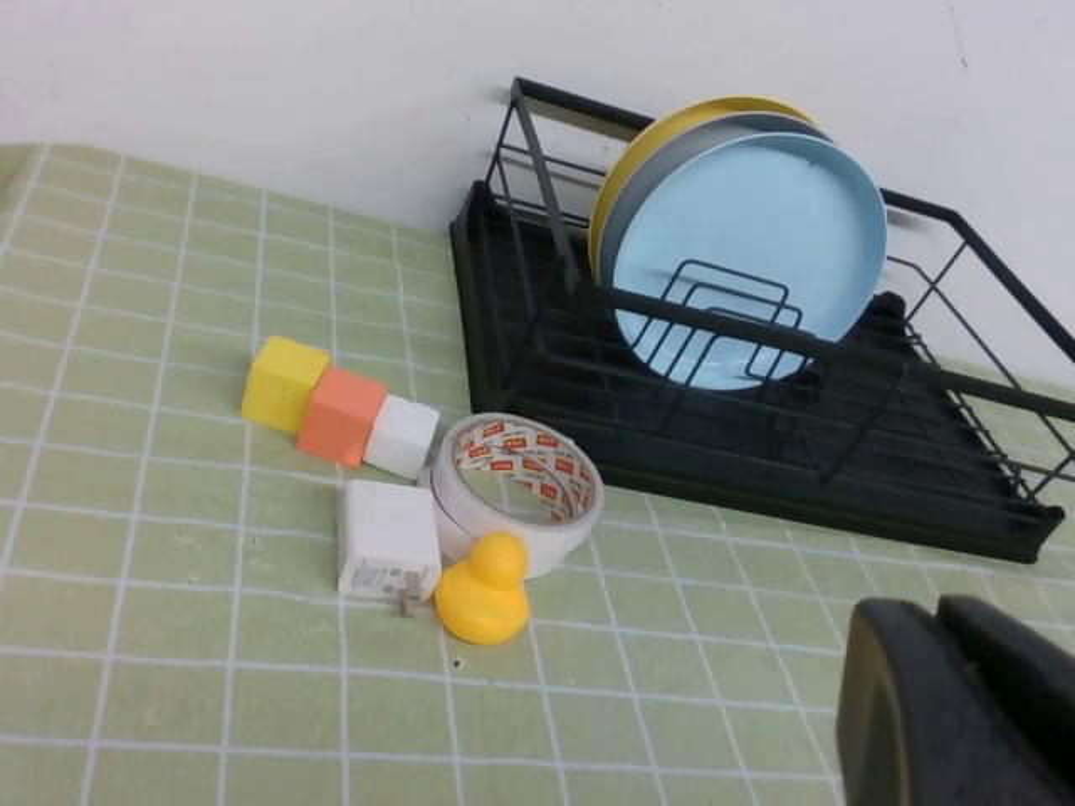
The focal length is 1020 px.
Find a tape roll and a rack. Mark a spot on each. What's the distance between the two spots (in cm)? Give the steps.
Tape roll: at (509, 445), depth: about 58.8 cm
Rack: at (938, 482), depth: about 75.7 cm
Difference in the image plane: about 31.4 cm
Depth difference = 75.7 - 58.8 = 16.9 cm
Total distance = sqrt(difference in the image plane^2 + depth difference^2) = sqrt(31.4^2 + 16.9^2) = 35.7 cm
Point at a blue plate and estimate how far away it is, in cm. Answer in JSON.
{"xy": [775, 209], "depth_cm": 68.3}
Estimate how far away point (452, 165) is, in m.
0.79
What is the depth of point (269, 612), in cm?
46.1
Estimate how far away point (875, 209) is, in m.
0.69
